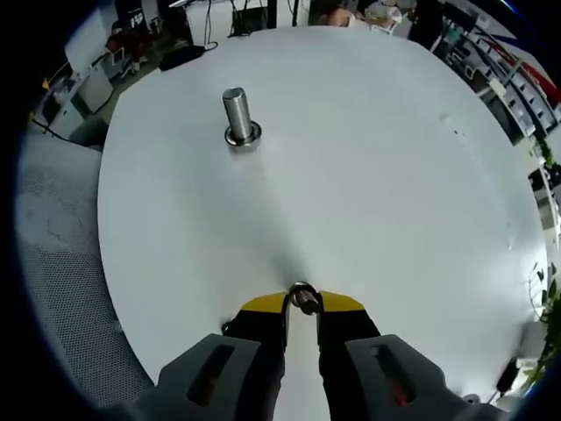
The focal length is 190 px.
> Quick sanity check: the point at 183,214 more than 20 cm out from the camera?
no
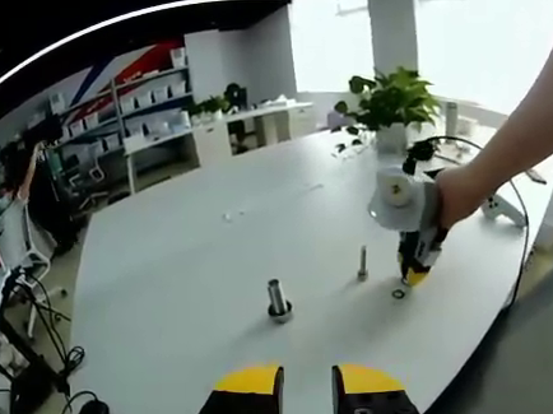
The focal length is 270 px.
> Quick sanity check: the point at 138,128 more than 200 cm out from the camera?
yes
